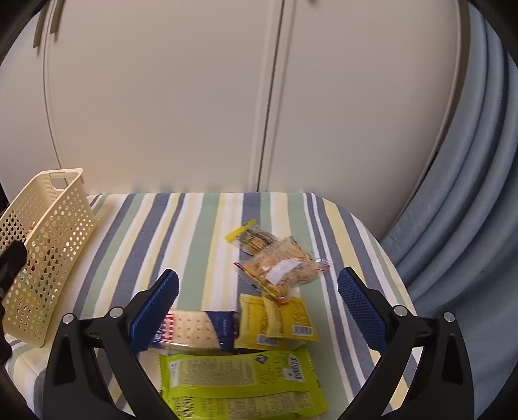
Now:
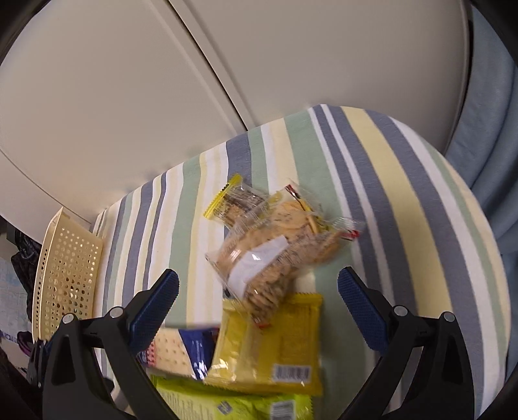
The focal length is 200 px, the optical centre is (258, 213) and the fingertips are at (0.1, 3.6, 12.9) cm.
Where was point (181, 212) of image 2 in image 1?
[199, 230]
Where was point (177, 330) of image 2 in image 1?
[204, 312]
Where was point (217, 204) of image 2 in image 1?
[240, 233]
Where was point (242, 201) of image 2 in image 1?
[263, 236]
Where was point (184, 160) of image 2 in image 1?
[203, 191]
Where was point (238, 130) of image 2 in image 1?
[252, 188]
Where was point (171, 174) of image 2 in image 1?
[191, 198]
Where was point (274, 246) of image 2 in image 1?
[291, 263]
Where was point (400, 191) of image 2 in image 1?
[348, 255]
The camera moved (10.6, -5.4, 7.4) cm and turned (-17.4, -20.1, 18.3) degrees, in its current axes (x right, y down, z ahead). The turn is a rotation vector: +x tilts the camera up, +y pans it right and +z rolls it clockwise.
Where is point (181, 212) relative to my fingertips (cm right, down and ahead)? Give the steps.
Match in image 1: (199, 230)
Lens distortion: small
With the camera's turn undone = (199, 230) rotated by (17.4, 20.1, -18.3) degrees = (268, 176)
Disparity in x = 268 - 181 = 87 px
Pixels from centre = 268 - 258 = 10 px
Depth = (focal length * move right - pixels from centre * move ahead) / disparity = (200 * 10.6 - 10 * 7.4) / 87 = (2120 - 74) / 87 = 2046 / 87 = 23.5 cm
Right of the camera: about -9.6 cm
Down from the camera: about -0.1 cm
Offset = (right, down, depth) - fingertips = (-9.6, -0.1, 23.5) - (0.1, 3.6, 12.9) = (-9.7, -3.7, 10.6) cm
Would the fingertips close on that exact spot? no
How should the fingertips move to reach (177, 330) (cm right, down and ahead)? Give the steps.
Match in image 1: (204, 312)
Lens distortion: too large to triangulate
Estimated depth: about 13.5 cm
Right of the camera: about -6.7 cm
Down from the camera: about 9.8 cm
Offset = (right, down, depth) - fingertips = (-6.7, 9.8, 13.5) - (0.1, 3.6, 12.9) = (-6.8, 6.2, 0.6) cm
Would the fingertips close on that exact spot? no
